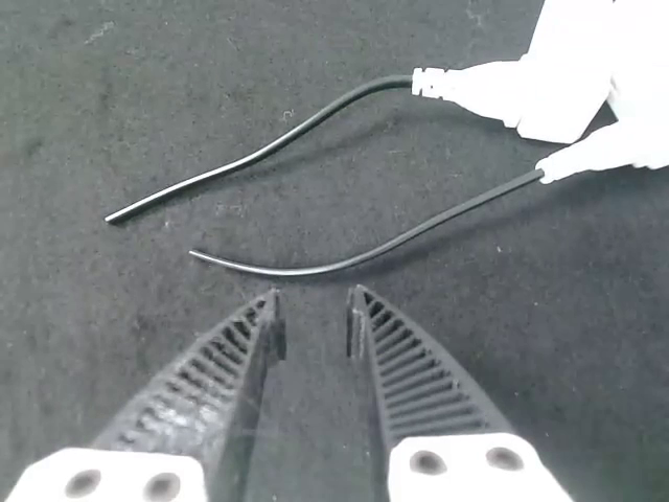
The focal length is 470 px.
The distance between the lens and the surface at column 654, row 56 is 5.8 inches.
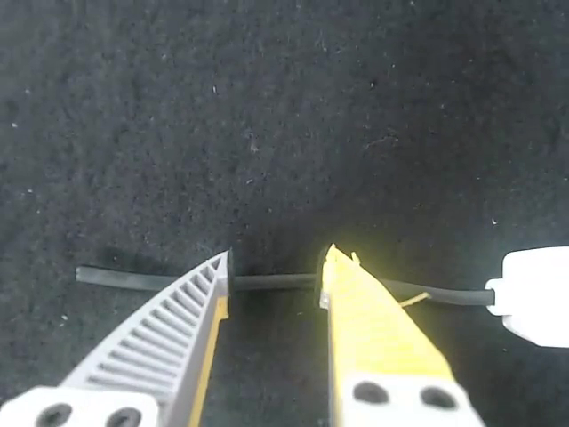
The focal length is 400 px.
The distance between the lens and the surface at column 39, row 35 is 4.9 inches.
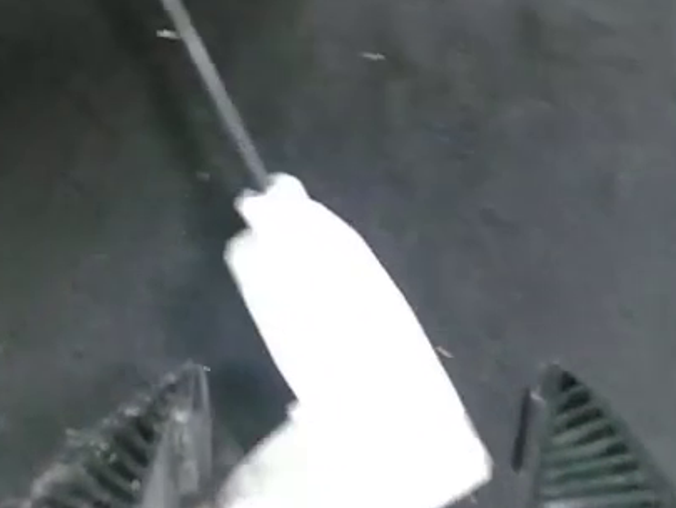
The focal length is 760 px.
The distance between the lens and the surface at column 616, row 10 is 5.2 inches.
